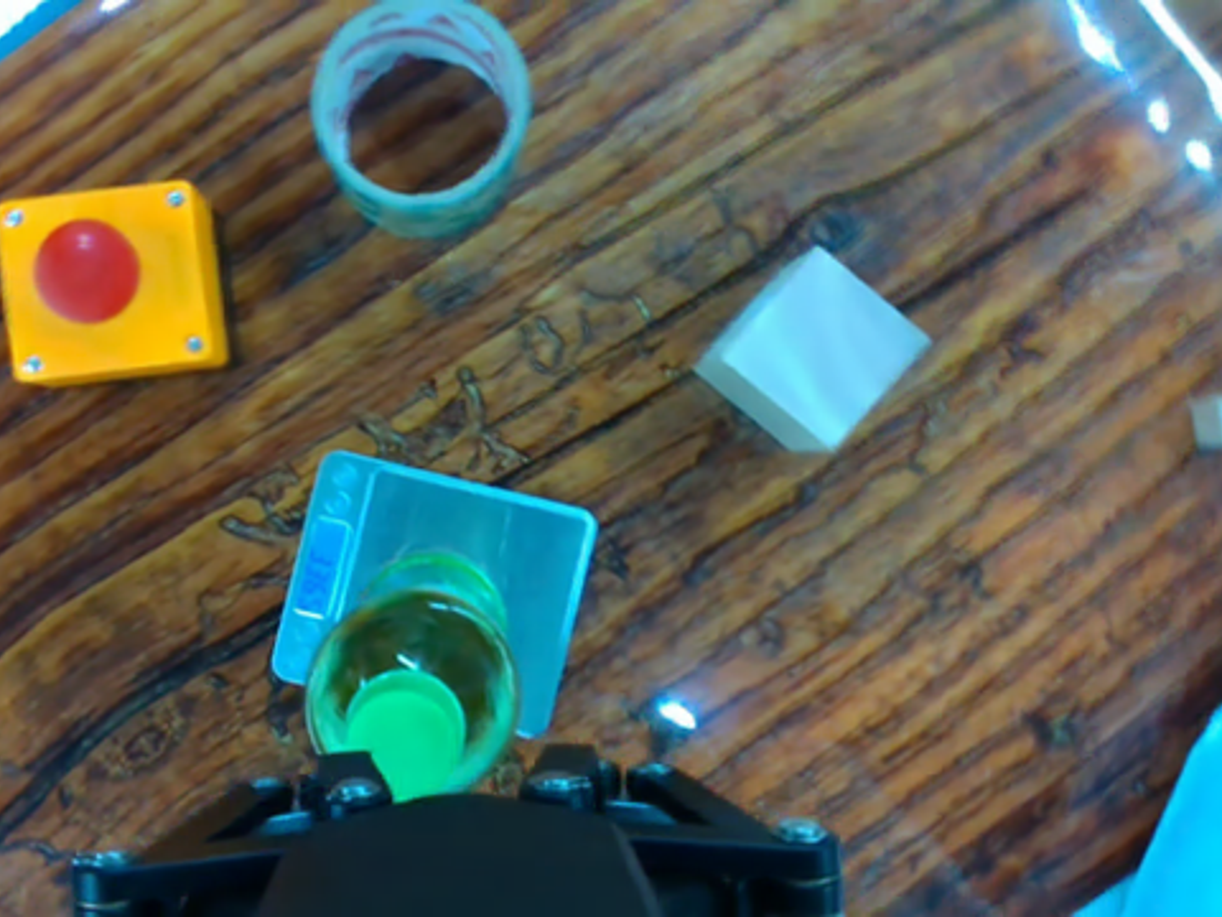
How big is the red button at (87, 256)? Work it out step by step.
True size ≈ 3.9 cm
Edges: (87, 220), (87, 322)
Size in the image = 322 − 220 = 102 px
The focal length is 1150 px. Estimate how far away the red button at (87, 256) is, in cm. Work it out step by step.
Depth = focal length × true size / size in the image = 1150 × 3.9 / 102 = 44.0 cm
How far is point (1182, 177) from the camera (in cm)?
51.9
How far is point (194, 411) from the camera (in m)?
0.52
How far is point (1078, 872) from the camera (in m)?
0.52
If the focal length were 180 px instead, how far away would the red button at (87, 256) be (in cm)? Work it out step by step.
Depth = focal length × true size / size in the image = 180 × 3.9 / 102 = 6.9 cm
